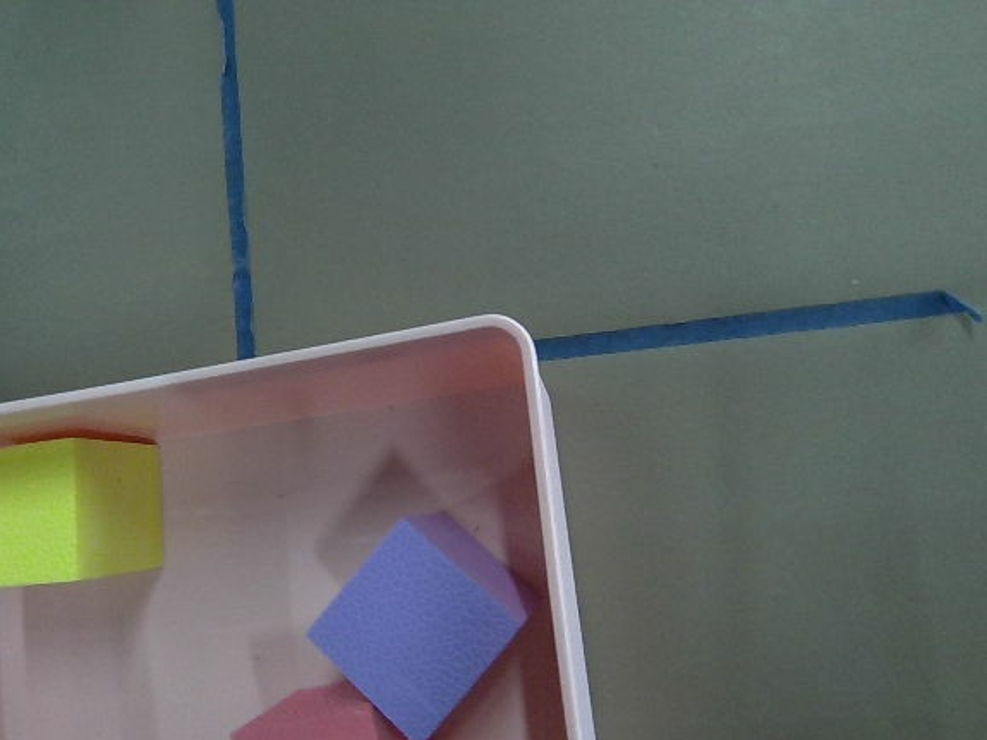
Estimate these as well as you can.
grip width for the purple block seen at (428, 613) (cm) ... 6.0
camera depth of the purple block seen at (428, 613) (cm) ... 29.7
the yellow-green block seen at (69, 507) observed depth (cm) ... 34.1
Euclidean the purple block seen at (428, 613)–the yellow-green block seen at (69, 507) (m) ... 0.164
